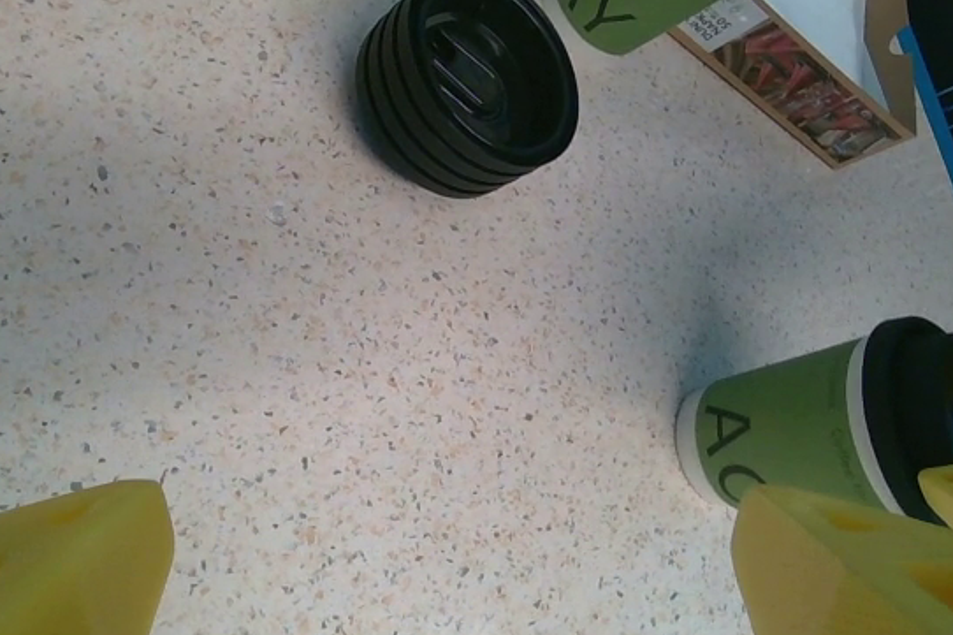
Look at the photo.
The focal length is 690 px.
Prompt: Am I, at my fingertips, closer than 10 centimetres to the cup at x=792, y=424?
Response: Nope.

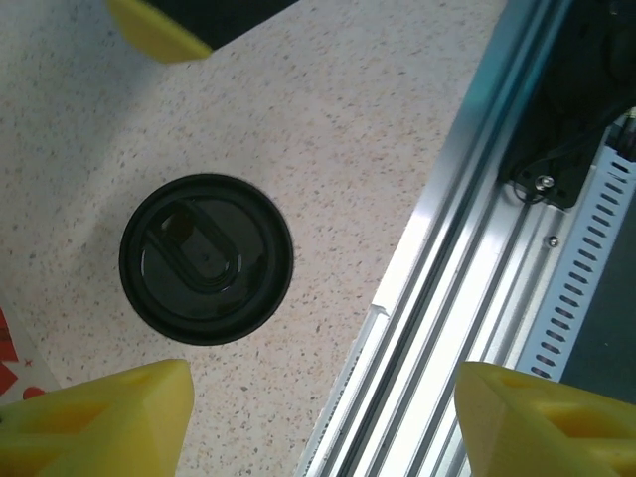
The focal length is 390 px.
Prompt: Am I, at my fingertips, closer than 50 centimetres to the rail at x=447, y=298?
Response: Yep.

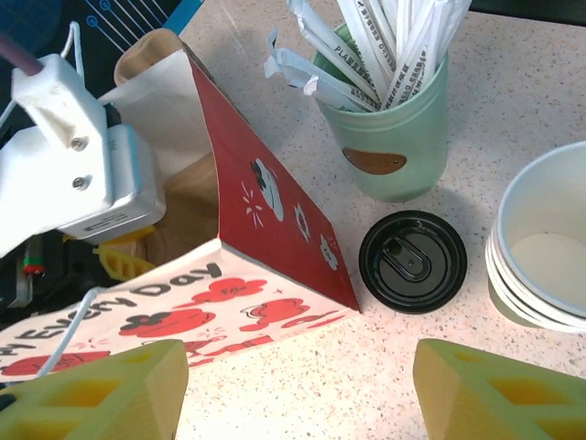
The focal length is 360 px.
Prompt: Am I, at my fingertips, closer than 30 centimetres to the loose black lid at x=412, y=260?
Response: Yep.

